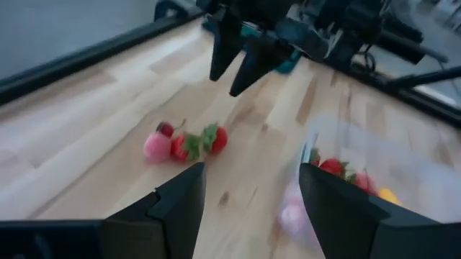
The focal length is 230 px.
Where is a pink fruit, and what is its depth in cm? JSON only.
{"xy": [157, 144], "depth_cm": 26.2}
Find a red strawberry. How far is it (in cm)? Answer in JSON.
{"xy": [213, 133], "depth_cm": 29.2}
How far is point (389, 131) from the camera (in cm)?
46.3
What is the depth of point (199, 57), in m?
0.459
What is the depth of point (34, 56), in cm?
146.0
